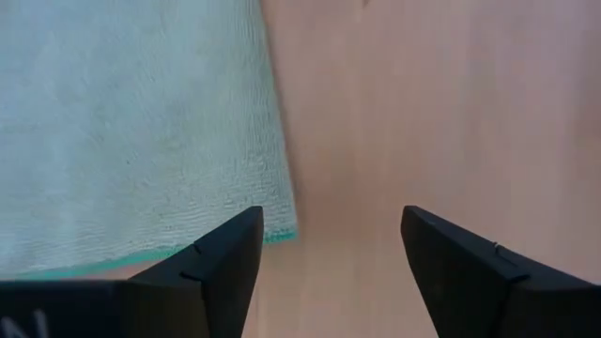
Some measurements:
Measured at the fingertips, my distance to the stitched teal hem near (276,236) is 0.051 metres.
In the pointing direction, the distance still to close between the jaws and the teal towel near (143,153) is 0.055 metres.
Taken left-right from the claw, the teal towel is located 0.094 metres left.
To bring the jaws onto the teal towel vertically in the wrist view, the gripper should travel 0.011 metres up.
